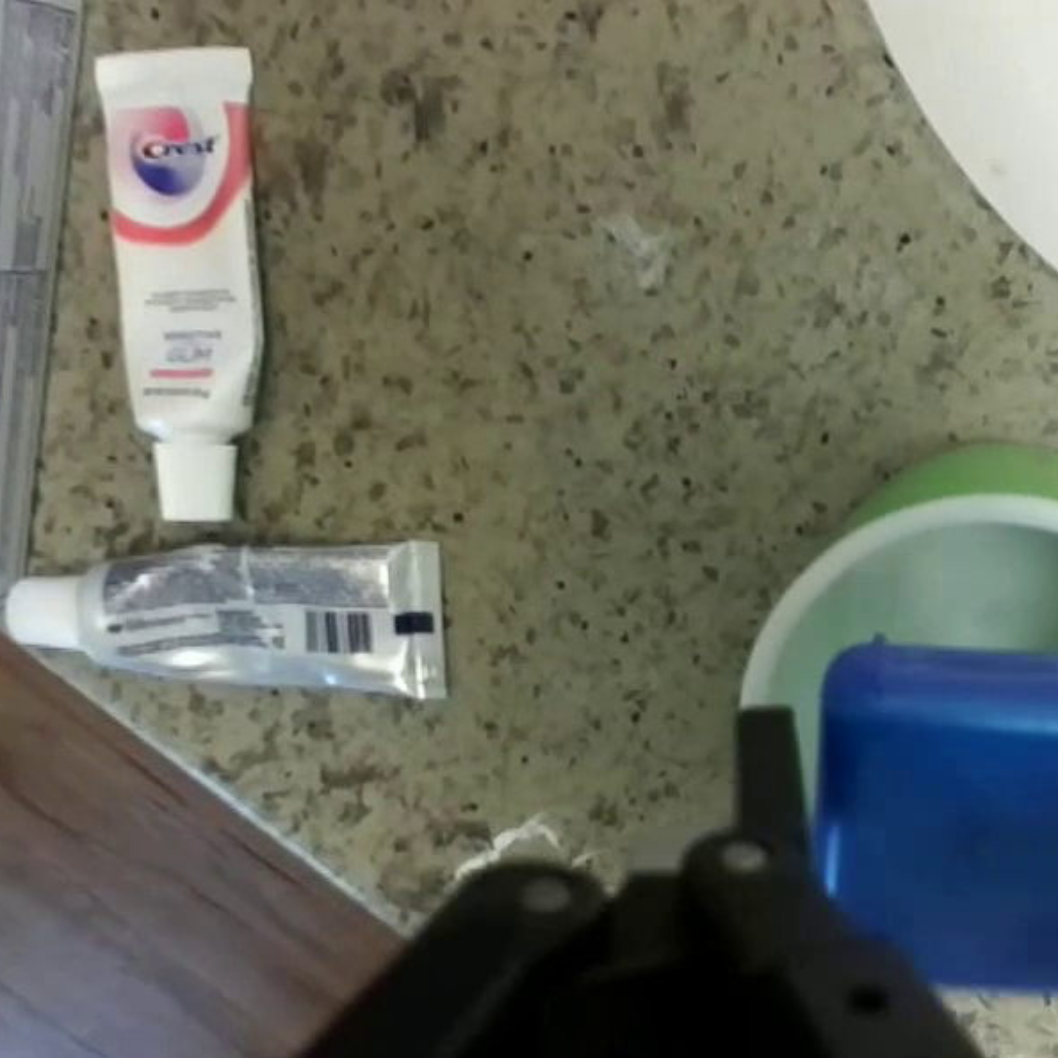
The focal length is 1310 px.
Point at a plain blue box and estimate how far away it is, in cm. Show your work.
Location: (978, 759)
Endpoints: (967, 986), (989, 652)
Apparent size = √((989 − 967)² + (986 − 652)²) = 335 px
Physical size ≈ 4.4 cm
Distance = focal length × physical size / apparent size = 1310 × 4.4 / 335 = 17.2 cm
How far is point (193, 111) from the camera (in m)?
0.28
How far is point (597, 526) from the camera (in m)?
0.29
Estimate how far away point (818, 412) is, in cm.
27.4
